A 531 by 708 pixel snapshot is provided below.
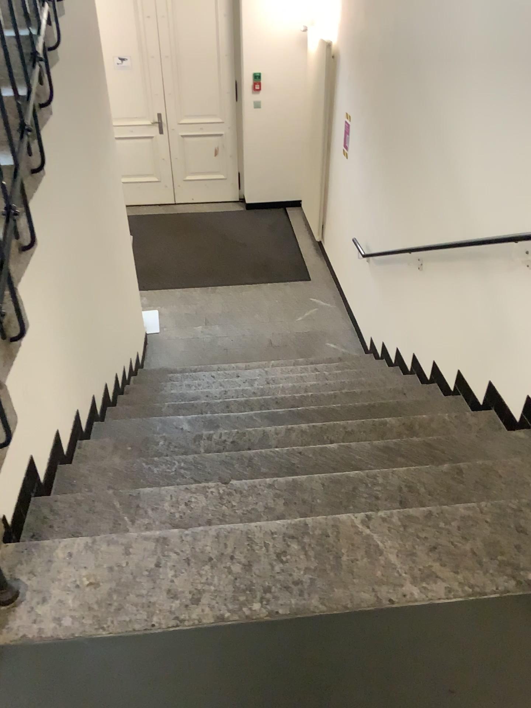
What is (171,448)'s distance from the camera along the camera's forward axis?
101 inches

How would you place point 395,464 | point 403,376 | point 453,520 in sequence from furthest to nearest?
1. point 403,376
2. point 395,464
3. point 453,520

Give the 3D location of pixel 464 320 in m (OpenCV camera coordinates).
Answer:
(1.03, -0.13, 3.03)

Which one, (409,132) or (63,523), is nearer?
(63,523)

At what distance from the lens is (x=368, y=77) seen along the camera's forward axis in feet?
14.9

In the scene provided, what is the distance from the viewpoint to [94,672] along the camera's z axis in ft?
4.43

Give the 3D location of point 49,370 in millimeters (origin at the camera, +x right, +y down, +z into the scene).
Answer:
(-783, 88, 2141)

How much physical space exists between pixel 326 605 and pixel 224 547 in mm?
325

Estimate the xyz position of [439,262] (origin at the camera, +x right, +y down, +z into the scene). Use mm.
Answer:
(1000, -477, 3348)

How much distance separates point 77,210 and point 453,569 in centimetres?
225

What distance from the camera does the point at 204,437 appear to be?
272 cm

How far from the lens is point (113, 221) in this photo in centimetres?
377

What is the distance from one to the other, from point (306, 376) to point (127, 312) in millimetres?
1311

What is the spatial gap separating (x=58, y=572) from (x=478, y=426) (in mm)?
1880

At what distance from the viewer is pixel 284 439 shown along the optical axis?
2.63 m

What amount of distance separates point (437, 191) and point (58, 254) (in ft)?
6.84

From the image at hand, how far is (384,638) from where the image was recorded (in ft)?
4.64

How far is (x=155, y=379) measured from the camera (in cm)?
423

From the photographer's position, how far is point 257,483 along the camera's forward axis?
2.10 m

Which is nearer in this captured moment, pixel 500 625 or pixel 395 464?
pixel 500 625

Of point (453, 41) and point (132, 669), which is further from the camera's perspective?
point (453, 41)

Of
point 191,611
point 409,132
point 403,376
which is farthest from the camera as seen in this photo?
point 403,376

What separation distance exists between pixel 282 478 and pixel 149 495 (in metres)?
0.48
